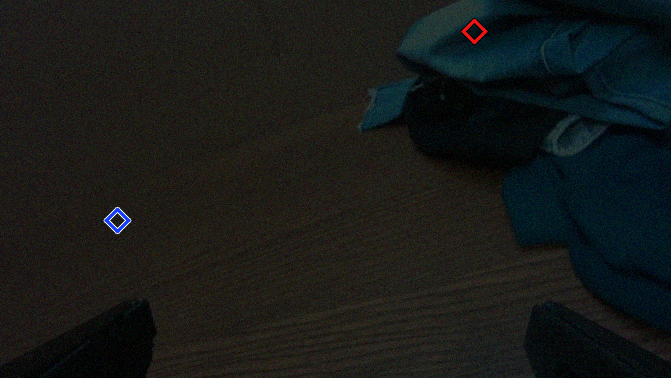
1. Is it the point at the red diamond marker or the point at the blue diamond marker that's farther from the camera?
The point at the blue diamond marker.
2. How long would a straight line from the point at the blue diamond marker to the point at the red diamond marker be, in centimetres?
53.4 centimetres.
